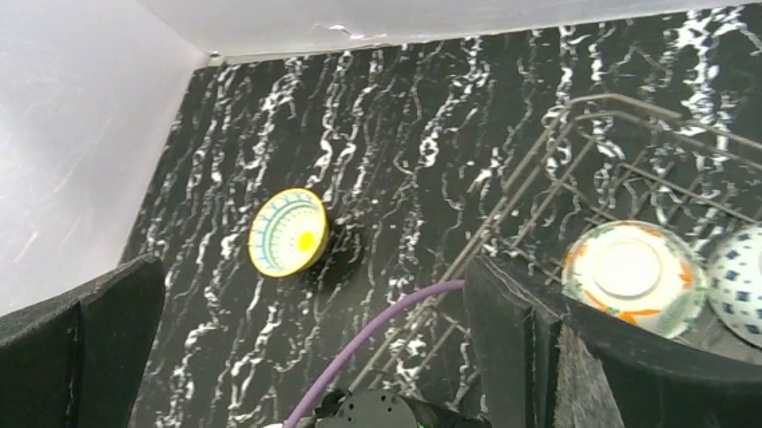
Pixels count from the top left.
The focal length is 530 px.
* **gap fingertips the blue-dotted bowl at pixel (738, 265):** 43.3 cm
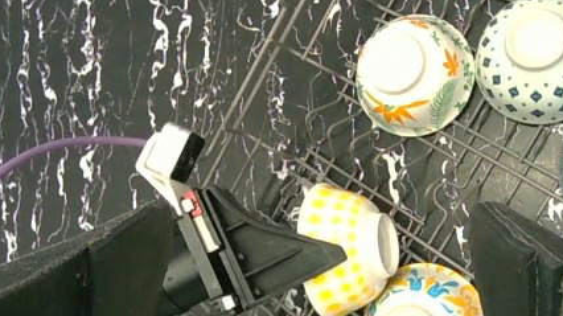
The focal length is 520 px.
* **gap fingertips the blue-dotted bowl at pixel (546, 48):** 32.7 cm
